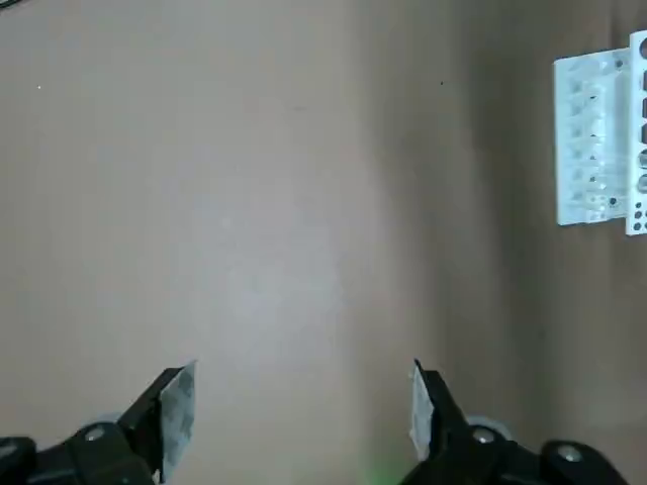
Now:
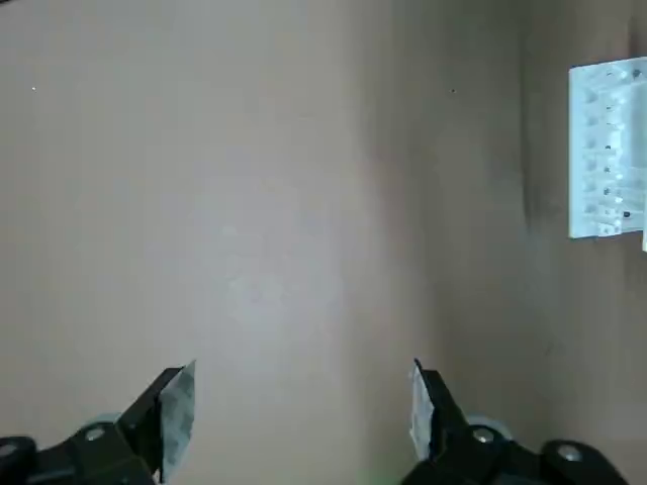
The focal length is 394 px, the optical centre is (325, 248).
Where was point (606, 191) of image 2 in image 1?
[591, 178]
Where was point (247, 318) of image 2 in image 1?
[245, 308]
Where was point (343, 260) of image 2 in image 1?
[337, 249]
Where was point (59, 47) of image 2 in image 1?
[61, 48]
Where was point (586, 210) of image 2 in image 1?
[573, 198]
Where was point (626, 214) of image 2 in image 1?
[612, 201]
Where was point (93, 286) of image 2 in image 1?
[96, 278]
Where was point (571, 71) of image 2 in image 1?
[555, 63]
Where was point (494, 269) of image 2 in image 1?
[485, 256]
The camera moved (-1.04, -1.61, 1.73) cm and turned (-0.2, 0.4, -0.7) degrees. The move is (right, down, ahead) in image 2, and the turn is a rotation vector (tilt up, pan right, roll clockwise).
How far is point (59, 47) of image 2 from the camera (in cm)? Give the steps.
Same point in image 1: (61, 48)
Lens distortion: small
Without the rotation = (61, 48) rotated by (0.2, -0.4, 0.7) degrees = (59, 42)
Disparity in y = 42 - 47 = -5 px, too small to triangulate
Depth ≈ 50.1 cm
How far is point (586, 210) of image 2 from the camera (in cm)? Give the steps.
Same point in image 1: (573, 198)
Lens distortion: small
Without the rotation = (573, 198) rotated by (0.2, -0.4, 0.7) degrees = (570, 200)
Disparity in x = 570 - 586 = -16 px
Pixels from centre = 570 - 325 = 245 px
Depth = (focal length × move right - pixels from centre × move ahead) / disparity = (394 × (-1.04) - 245 × 1.73) / (-16) = (-409.76 - 423.85) / (-16) = -833.61 / (-16) = 52.1 cm
